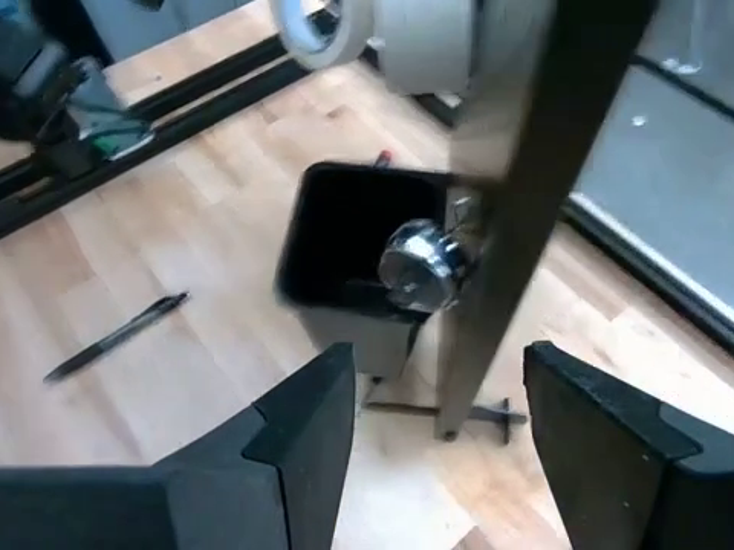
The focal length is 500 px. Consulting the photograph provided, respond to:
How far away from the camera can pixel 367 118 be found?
608 mm

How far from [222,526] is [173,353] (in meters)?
0.457

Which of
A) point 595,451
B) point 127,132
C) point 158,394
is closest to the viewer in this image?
point 595,451

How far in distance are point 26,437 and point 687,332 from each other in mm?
595

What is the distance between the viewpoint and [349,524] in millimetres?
384

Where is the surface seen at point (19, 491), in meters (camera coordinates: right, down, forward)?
(-0.025, 0.015, 0.036)

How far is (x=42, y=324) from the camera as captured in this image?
1.613 ft

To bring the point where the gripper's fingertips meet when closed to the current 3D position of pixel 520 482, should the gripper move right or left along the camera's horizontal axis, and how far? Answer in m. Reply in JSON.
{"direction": "right", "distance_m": 0.107}

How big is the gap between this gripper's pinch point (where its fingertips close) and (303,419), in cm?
4.6

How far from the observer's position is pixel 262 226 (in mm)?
535

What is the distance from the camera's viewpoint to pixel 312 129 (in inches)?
23.79

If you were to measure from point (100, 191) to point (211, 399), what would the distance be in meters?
0.292

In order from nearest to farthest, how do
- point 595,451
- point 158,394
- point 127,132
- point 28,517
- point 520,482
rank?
point 28,517 → point 595,451 → point 520,482 → point 158,394 → point 127,132

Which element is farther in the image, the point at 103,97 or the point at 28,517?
the point at 103,97

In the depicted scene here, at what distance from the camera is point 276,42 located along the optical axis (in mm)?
669

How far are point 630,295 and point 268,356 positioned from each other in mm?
350

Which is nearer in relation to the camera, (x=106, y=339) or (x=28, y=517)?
(x=28, y=517)

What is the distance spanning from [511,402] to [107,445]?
34.6 centimetres

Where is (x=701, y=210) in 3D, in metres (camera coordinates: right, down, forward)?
(1.056, -0.205, 1.498)

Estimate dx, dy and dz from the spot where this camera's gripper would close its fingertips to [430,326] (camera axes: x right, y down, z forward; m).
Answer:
(0.043, 0.029, 0.355)

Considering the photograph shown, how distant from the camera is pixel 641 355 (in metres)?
0.435

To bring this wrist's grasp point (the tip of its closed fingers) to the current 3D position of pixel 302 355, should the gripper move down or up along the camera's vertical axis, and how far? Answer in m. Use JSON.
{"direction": "down", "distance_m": 0.055}

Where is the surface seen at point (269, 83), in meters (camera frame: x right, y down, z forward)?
(-0.122, -0.243, 0.636)

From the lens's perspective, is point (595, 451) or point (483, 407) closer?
point (595, 451)

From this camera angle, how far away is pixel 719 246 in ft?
4.684

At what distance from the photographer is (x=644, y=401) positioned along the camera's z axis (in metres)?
0.073

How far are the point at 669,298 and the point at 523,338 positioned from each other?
148 mm
